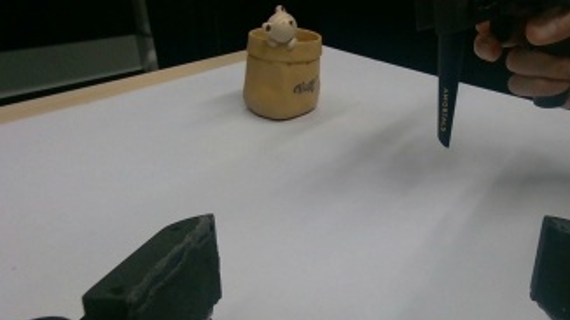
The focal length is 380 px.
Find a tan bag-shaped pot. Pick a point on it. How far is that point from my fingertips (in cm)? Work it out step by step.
Where the fingertips would meet: pixel (375, 235), depth ~ 11.4 cm
Tan bag-shaped pot: pixel (282, 70), depth ~ 37.2 cm
Ahead = object depth - fingertip depth = 37.2 - 11.4 = 25.8 cm
Right of the fingertips ~ -6.9 cm
Down from the fingertips ~ -14.4 cm
Straight-line distance = sqrt(ahead**2 + right**2 + down**2) = sqrt(25.8**2 + (-6.9)**2 + (-14.4)**2) = 30.3 cm
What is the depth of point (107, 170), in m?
0.300
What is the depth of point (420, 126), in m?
0.424
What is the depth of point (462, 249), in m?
0.266
